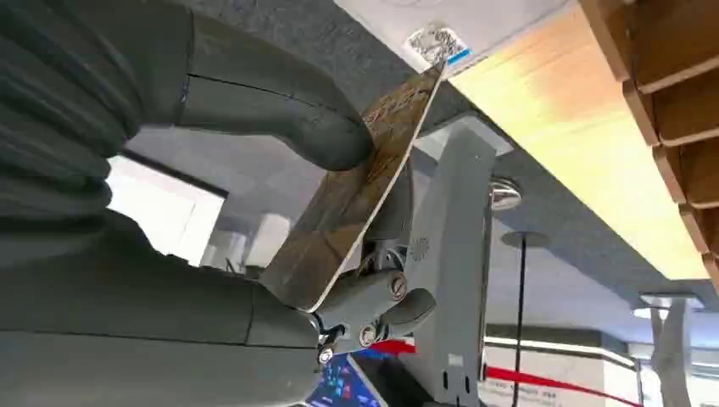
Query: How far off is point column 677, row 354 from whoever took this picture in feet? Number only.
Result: 8.7
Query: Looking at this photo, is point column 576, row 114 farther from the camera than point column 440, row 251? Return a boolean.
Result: False
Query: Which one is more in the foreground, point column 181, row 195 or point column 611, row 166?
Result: point column 611, row 166
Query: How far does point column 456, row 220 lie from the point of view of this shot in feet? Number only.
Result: 4.2
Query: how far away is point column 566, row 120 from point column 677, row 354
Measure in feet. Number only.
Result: 11.3
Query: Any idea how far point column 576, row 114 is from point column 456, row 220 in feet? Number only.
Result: 3.5
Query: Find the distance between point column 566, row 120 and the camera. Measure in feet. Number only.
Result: 0.8
